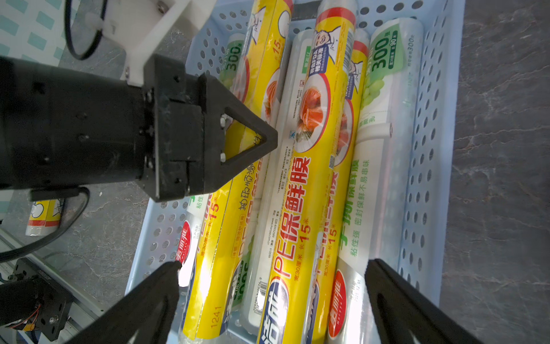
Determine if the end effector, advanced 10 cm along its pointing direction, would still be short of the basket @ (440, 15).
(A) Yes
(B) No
A

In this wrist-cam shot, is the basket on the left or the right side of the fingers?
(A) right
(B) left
A

